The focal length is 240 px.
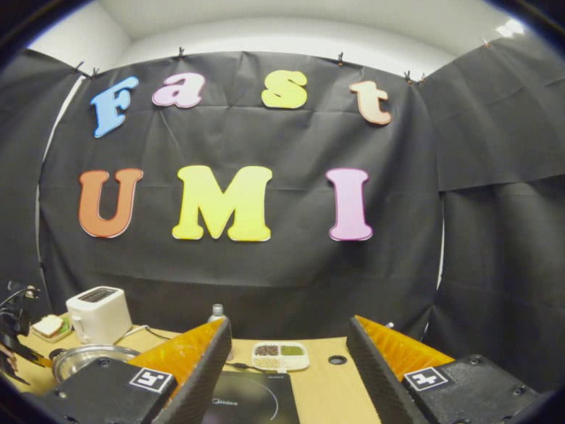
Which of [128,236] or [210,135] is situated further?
[210,135]

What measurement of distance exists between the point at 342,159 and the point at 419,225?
43.0 cm

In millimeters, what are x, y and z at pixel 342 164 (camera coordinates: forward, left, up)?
(861, -227, 211)

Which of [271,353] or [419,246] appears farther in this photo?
[419,246]

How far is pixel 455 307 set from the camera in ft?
2.14

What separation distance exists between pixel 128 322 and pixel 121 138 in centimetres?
82.7

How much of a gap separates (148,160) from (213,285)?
60.1 cm

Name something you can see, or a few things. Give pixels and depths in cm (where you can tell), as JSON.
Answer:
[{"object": "pot", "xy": [85, 359]}, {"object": "cooktop", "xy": [248, 415]}, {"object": "dish", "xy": [279, 356], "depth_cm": 53.2}]

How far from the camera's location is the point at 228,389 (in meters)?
0.34

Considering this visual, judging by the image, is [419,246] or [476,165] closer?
[476,165]

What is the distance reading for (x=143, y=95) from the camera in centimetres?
81.9

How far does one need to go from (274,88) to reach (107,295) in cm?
111.0

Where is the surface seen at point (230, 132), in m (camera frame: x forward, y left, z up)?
(0.862, 0.204, 0.360)

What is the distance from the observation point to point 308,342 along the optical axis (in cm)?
63.3

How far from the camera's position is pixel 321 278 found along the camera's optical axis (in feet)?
2.63

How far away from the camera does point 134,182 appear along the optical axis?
0.77 metres

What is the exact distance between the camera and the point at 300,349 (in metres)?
0.58

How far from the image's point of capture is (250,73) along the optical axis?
90.3 centimetres
